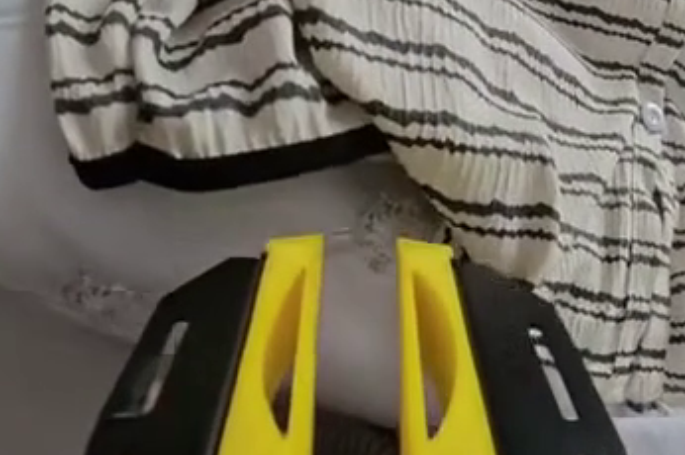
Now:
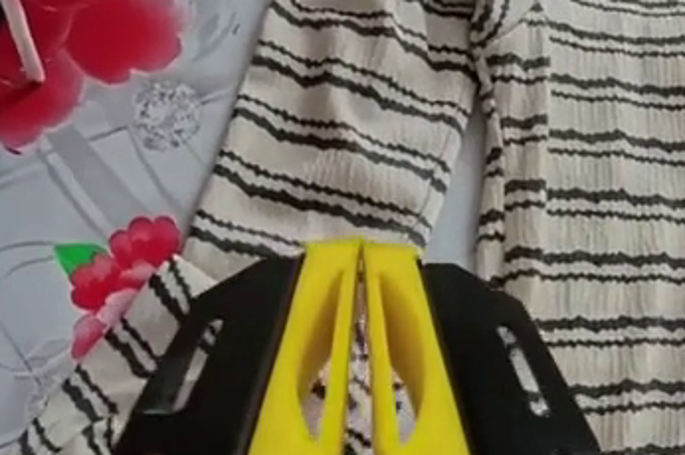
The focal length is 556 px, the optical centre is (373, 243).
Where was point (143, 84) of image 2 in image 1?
out of view
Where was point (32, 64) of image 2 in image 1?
out of view
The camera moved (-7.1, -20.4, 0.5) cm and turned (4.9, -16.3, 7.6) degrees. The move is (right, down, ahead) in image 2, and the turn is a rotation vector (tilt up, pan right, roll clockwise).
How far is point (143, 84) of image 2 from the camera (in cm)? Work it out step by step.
In image 1: out of view, so can't triangulate
Depth ≈ 24.4 cm
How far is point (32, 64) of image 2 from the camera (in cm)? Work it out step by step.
In image 1: out of view, so can't triangulate
Depth ≈ 22.3 cm
